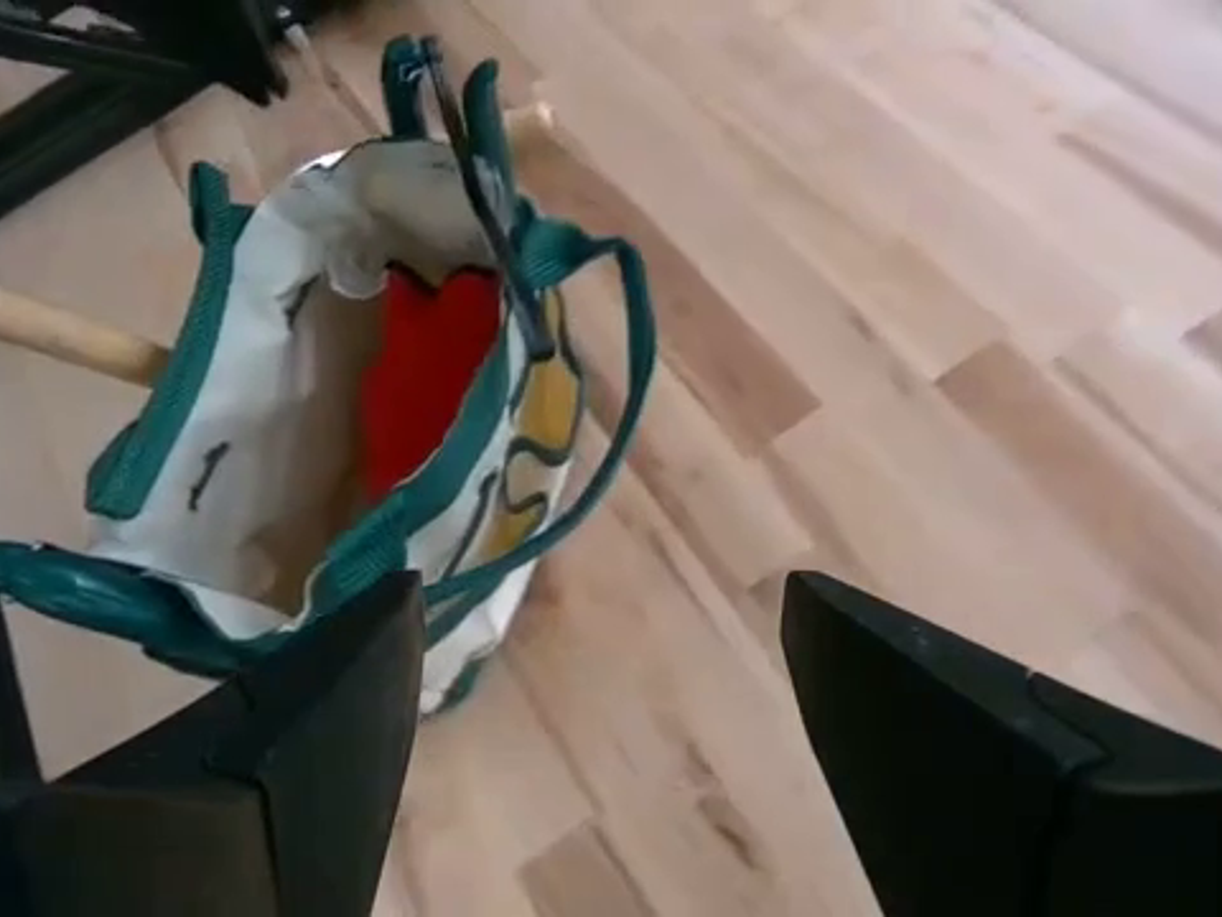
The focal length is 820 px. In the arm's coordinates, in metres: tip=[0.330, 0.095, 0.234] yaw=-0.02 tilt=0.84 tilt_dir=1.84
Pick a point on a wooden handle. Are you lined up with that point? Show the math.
Wooden handle: at (47, 329)
Going straight down, the gripper lands at: (758, 760)
Offset right in the image ≈ -0.206 m
Offset up in the image ≈ 0.124 m
Image right, in the arm's axes = (cos(yaw), sin(yaw)) = (cos(-0.02), sin(-0.02)) = (1.000, -0.020)
Image up, in the arm's axes = (-sin(yaw), cos(yaw)) = (0.020, 1.000)
Move = offset right × image right + offset up × image up = -0.206 × (1.000, -0.020) + 0.124 × (0.020, 1.000) = (-0.204, 0.128) m
New position = tip + move = (0.330, 0.095) + (-0.204, 0.128) = (0.126, 0.223) m
Length of the move = √((-0.204)² + 0.128²) = 0.241 m
Lined up (within 0.02 m)? 0.241 ≥ 0.02, so no
